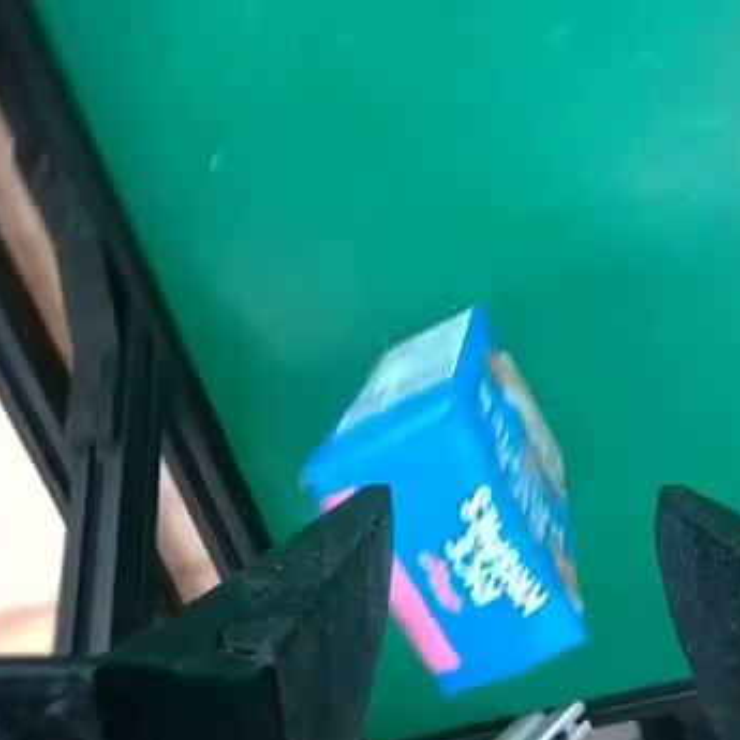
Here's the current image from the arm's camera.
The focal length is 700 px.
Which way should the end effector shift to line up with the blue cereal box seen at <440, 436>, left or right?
left

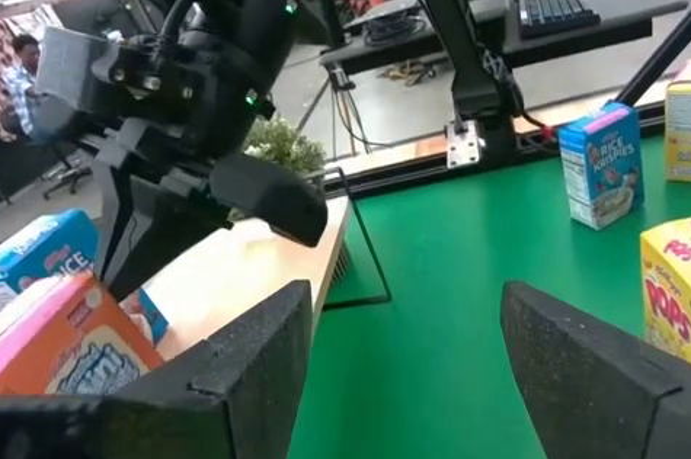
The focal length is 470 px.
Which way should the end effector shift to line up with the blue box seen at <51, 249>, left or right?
left

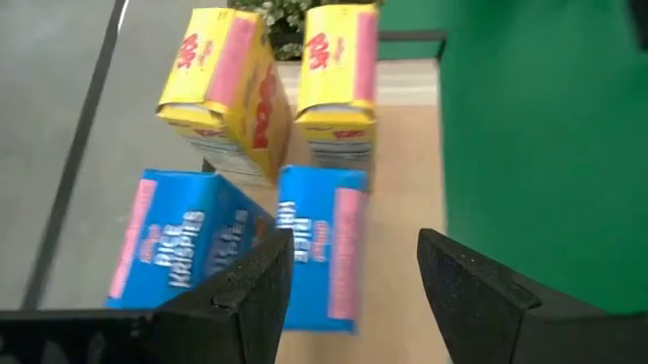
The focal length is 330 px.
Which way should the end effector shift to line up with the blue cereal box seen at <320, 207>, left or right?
left

